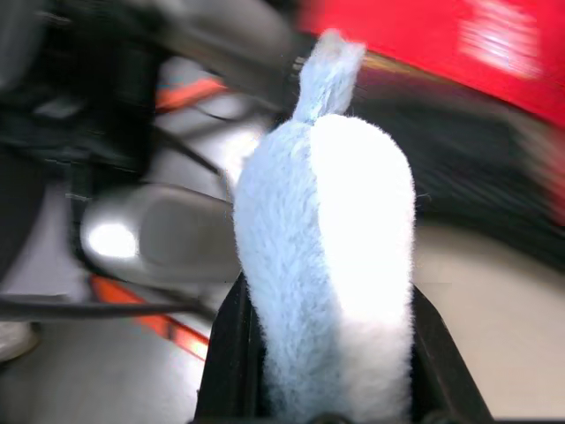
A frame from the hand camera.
Next, the distance between pixel x=357, y=164 and the fuzzy white pendant seen at x=331, y=257.
around 1.8cm

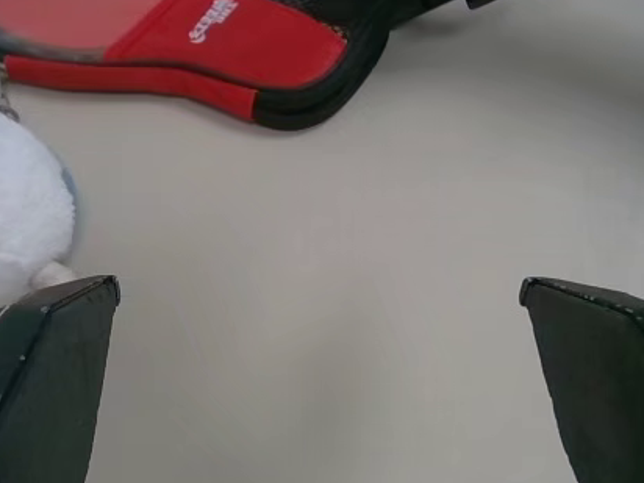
Next, the distance between pixel x=35, y=268 and the case seen at x=182, y=25.
around 16.4cm

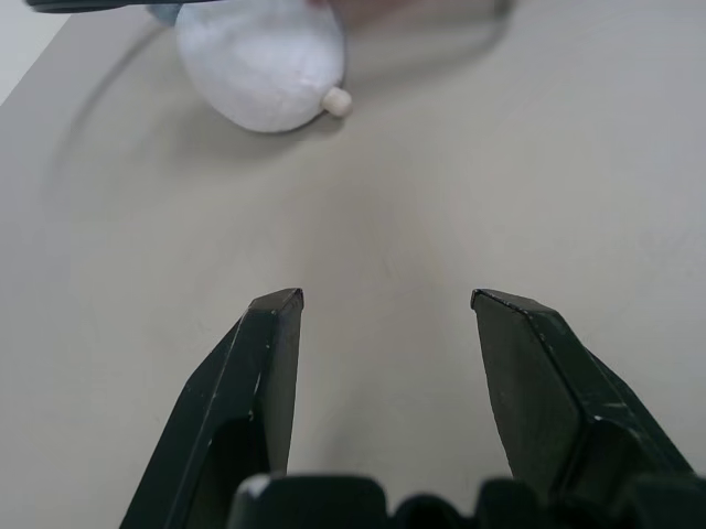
Next, the distance between the whitish oval pendant seen at x=265, y=55 and pixel x=302, y=164.
around 5.3cm

